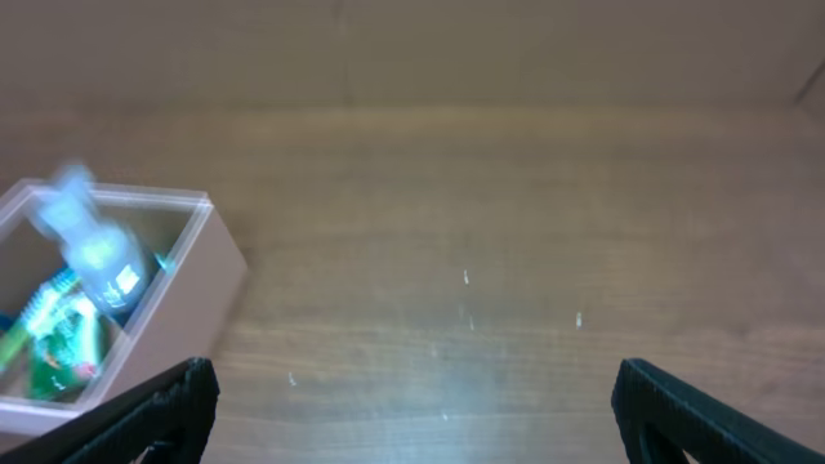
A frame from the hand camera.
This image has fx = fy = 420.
What's the straight-line gap from fingertip to the bottle?
a. 307 millimeters
b. 180 millimeters

a

